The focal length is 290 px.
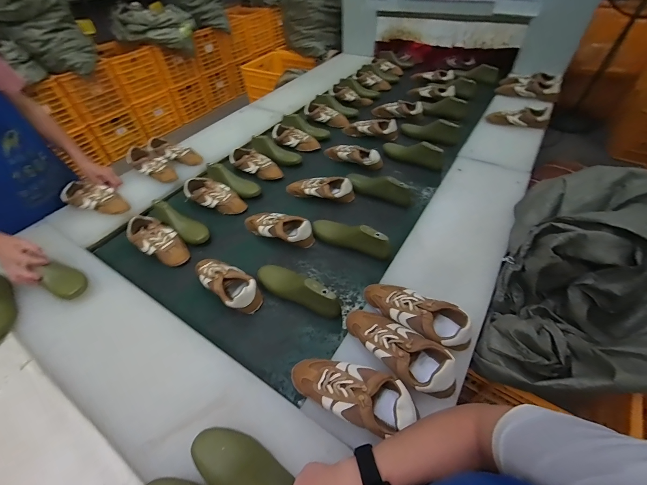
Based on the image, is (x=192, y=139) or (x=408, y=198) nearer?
(x=408, y=198)

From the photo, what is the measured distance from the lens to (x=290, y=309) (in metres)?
0.732

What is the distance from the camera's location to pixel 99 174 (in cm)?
104.3

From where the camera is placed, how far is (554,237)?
0.624 m

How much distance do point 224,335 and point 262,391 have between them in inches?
7.49

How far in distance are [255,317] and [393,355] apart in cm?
36.2

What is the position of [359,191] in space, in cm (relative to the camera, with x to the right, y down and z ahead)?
(12.8, -18.2, 103.6)

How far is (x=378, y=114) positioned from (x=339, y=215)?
75.4cm

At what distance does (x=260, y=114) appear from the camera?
1423 millimetres

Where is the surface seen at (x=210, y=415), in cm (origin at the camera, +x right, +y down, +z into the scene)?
(-22.0, 33.7, 57.0)

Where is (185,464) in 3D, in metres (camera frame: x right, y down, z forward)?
(-0.245, 0.393, 0.517)

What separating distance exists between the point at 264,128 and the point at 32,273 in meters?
1.041

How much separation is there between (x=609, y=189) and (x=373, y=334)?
0.666m

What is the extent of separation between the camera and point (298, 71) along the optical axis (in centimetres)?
187.1

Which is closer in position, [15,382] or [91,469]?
[91,469]

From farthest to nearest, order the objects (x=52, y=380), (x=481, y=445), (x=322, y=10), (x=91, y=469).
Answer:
(x=322, y=10) > (x=52, y=380) > (x=91, y=469) > (x=481, y=445)

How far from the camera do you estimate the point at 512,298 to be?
735 mm

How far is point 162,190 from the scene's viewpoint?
108.4cm

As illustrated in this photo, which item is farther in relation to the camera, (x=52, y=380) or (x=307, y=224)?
(x=307, y=224)

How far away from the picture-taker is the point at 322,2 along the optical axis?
1983mm

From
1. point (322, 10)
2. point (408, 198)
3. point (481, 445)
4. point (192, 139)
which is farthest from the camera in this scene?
point (322, 10)

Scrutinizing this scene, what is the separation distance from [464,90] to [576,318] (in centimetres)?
130.6

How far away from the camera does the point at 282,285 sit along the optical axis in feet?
2.440
